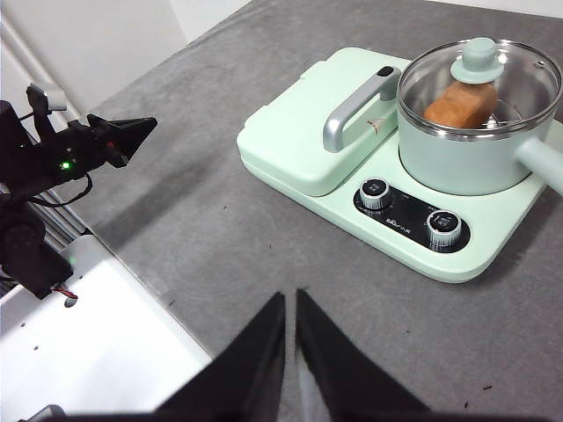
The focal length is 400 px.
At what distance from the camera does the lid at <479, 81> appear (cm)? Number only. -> 38.5
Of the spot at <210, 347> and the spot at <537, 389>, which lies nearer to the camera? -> spot at <537, 389>
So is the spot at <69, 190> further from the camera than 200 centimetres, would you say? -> No.
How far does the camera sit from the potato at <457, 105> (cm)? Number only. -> 40.7
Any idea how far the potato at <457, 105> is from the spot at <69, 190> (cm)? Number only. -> 63.2
